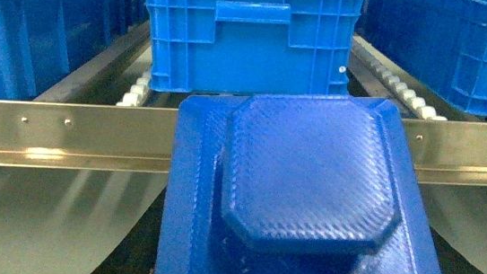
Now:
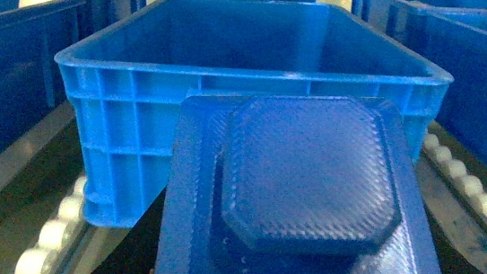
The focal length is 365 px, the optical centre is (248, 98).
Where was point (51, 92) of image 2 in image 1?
[108, 34]
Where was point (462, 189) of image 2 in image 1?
[395, 90]
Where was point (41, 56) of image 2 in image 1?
[101, 8]
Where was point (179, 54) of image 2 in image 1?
hidden
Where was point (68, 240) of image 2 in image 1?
[139, 104]
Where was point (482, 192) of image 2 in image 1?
[406, 90]
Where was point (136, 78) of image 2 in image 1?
out of view
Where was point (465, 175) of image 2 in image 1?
[398, 83]
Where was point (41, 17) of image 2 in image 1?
out of view
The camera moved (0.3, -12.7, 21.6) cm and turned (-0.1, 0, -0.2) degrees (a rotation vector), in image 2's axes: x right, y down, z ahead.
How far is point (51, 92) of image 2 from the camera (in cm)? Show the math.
Match in image 1: (108, 34)
Lens distortion: small
Without the rotation = (108, 34) rotated by (0.1, 0, 0.2) degrees = (108, 33)
Disparity in y = 33 - 92 = -59 px
Pixels from centre = 33 - 98 = -65 px
Depth = (focal length * move down - pixels from centre * move ahead) / disparity = (365 * (-12.7) - (-65) * 21.6) / (-59) = (-4635.5 - (-1404)) / (-59) = -3231.5 / (-59) = 54.8 cm
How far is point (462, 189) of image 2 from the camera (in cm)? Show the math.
Match in image 1: (395, 90)
Lens distortion: small
Without the rotation = (395, 90) rotated by (0.1, 0, 0.2) degrees = (395, 90)
Disparity in y = 90 - 189 = -99 px
Pixels from centre = 90 - 98 = -8 px
Depth = (focal length * move down - pixels from centre * move ahead) / disparity = (365 * (-12.7) - (-8) * 21.6) / (-99) = (-4635.5 - (-172.8)) / (-99) = -4462.7 / (-99) = 45.1 cm
